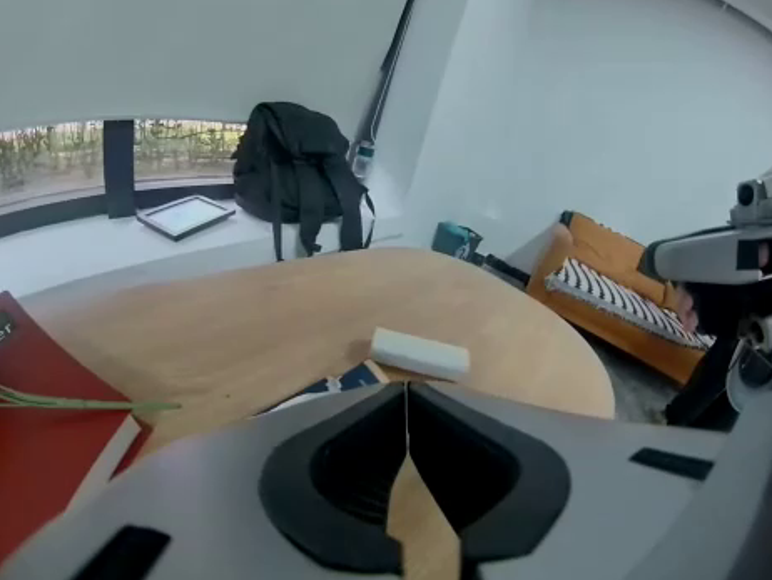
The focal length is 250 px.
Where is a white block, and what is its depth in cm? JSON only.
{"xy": [420, 355], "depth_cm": 23.0}
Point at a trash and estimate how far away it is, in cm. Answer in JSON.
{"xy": [353, 378], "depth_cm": 19.1}
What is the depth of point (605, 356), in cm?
117.2
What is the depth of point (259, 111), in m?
0.543
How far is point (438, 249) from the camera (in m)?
1.542
